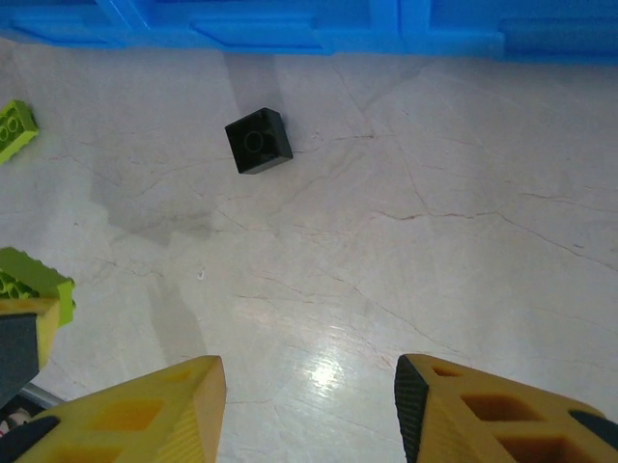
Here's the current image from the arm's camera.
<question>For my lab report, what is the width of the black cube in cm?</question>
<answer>3</answer>
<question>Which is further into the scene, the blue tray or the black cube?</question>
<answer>black cube</answer>
